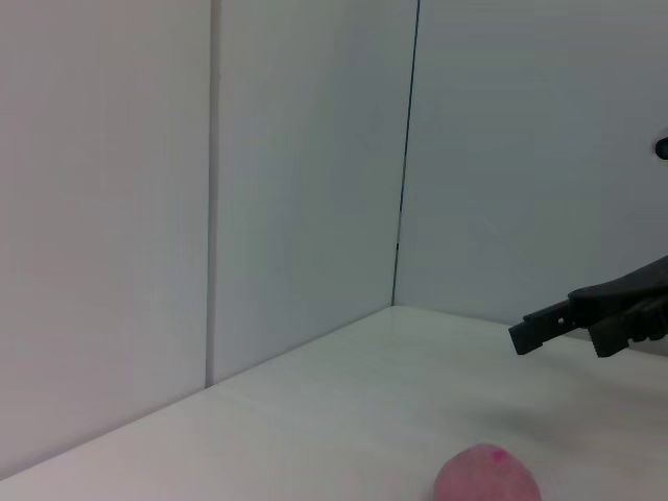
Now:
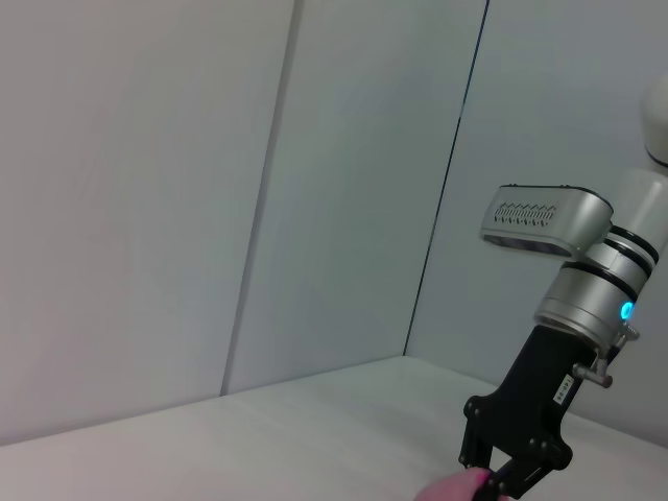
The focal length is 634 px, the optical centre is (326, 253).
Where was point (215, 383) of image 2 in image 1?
[198, 376]
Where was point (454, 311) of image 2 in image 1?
[438, 251]
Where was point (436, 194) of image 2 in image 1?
[402, 130]
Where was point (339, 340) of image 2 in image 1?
[324, 303]
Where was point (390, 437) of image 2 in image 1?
[396, 401]
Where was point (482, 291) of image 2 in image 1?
[465, 226]
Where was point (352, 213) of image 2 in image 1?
[316, 165]
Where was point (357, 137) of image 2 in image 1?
[308, 79]
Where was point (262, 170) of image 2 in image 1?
[208, 133]
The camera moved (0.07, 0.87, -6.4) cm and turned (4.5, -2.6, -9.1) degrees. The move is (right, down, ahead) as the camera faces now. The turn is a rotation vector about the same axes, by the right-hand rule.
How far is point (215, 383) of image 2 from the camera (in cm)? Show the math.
Same point in image 1: (198, 376)
Lens distortion: small
Without the rotation = (198, 376) rotated by (-4.5, 2.6, 9.1) degrees = (204, 407)
Disparity in y = 407 - 383 = 24 px
Pixels from centre = 407 - 253 = 154 px
Depth = (focal length * move down - pixels from centre * move ahead) / disparity = (634 * 0.87 - 154 * (-6.4)) / 24 = (551.58 - (-985.6)) / 24 = 1537.18 / 24 = 64.0 cm
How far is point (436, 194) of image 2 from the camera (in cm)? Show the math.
Same point in image 1: (402, 130)
Lens distortion: small
Without the rotation = (402, 130) rotated by (-4.5, 2.6, 9.1) degrees = (445, 196)
Disparity in x = 445 - 436 = 9 px, too small to triangulate
Estimated depth: about 94.7 cm
